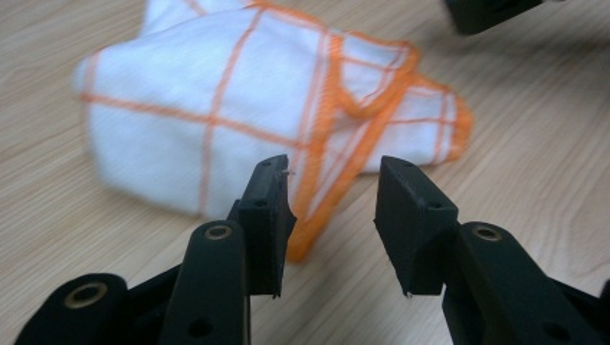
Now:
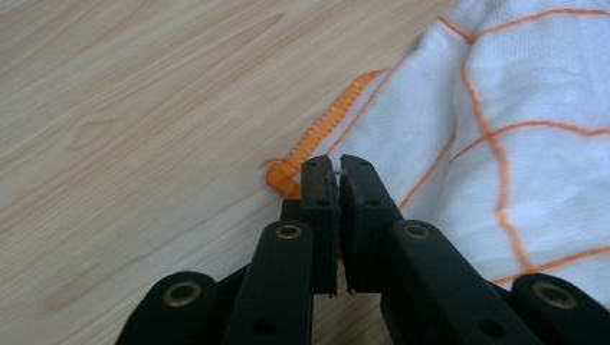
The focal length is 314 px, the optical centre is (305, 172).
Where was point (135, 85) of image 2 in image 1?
[59, 47]
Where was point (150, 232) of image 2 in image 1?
[61, 123]
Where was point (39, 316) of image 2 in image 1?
out of view
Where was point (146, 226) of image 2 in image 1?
[58, 120]
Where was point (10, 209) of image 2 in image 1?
out of view
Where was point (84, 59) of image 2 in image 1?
[19, 34]
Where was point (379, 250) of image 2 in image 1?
on the gripper
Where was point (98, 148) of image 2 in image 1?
[27, 83]
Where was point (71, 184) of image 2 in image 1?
[3, 103]
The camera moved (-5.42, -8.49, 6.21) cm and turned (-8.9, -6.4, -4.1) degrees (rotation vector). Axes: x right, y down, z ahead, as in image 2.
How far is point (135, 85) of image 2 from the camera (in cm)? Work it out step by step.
Same point in image 1: (59, 47)
Lens distortion: small
With the camera's turn undone = (59, 47) rotated by (8.9, 6.4, 4.1) degrees = (106, -18)
Shift in y = -18 - 85 = -103 px
Pixels from centre = -18 - 172 = -190 px
Depth = (focal length · move down - pixels from centre · move ahead) / shift = (314 · (-8.49) - (-190) · 6.21) / (-103) = (-2665.86 - (-1179.9)) / (-103) = -1485.96 / (-103) = 14.4 cm
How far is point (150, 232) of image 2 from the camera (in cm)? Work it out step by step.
Same point in image 1: (61, 123)
Lens distortion: small
With the camera's turn undone = (61, 123) rotated by (8.9, 6.4, 4.1) degrees = (110, 61)
Shift in y = 61 - 232 = -171 px
Pixels from centre = 61 - 172 = -111 px
Depth = (focal length · move down - pixels from centre · move ahead) / shift = (314 · (-8.49) - (-111) · 6.21) / (-171) = (-2665.86 - (-689.31)) / (-171) = -1976.55 / (-171) = 11.6 cm
